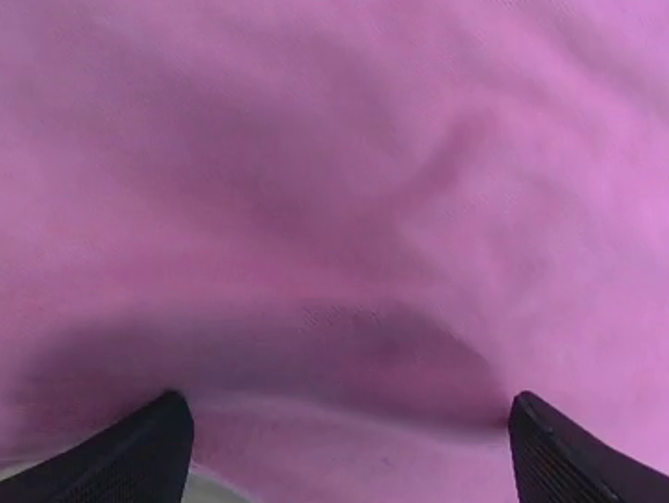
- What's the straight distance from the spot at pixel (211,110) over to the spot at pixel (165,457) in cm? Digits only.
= 6.5
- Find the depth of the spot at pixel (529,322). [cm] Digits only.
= 15.8
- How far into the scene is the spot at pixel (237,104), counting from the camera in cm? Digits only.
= 13.5
